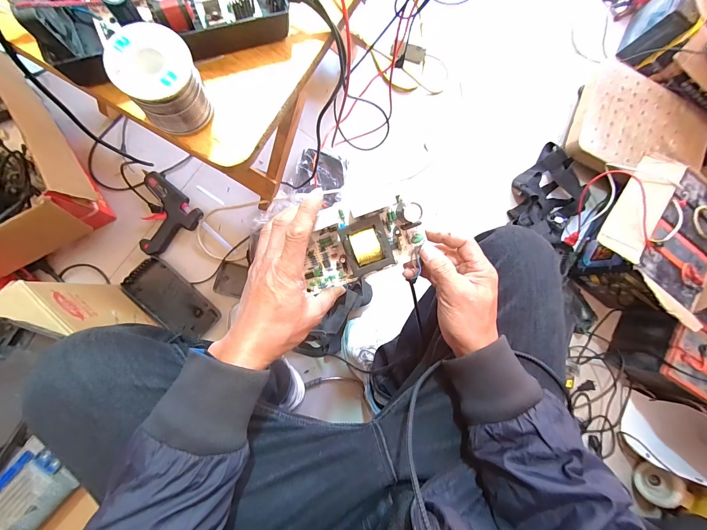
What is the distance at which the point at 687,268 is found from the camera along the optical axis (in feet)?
2.37

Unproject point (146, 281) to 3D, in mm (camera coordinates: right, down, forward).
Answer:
(-496, 40, 722)

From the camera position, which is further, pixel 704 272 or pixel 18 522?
pixel 704 272

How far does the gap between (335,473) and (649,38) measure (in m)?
1.38

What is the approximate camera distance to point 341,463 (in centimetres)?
33.1

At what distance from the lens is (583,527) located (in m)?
0.25

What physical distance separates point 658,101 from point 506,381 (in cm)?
108.4

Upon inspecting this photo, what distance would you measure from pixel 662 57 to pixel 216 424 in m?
1.43

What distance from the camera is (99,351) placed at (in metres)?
0.28

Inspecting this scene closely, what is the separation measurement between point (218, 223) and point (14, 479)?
54.7 centimetres

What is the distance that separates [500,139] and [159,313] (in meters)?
1.05

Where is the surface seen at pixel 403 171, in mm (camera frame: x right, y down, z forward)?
(140, -262, 847)

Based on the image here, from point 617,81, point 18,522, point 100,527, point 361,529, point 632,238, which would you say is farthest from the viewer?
point 617,81

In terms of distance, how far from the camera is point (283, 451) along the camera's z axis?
334 mm

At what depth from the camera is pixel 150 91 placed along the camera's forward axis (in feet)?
0.66

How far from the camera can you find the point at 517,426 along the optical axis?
11.38 inches

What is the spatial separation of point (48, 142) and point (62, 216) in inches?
5.79

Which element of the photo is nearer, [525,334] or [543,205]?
[525,334]

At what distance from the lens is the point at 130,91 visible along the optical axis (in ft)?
0.65

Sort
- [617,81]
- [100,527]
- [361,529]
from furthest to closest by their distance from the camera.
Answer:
[617,81] > [361,529] > [100,527]

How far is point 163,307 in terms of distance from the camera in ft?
2.41

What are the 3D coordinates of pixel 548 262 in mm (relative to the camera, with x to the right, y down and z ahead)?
(249, -3, 385)
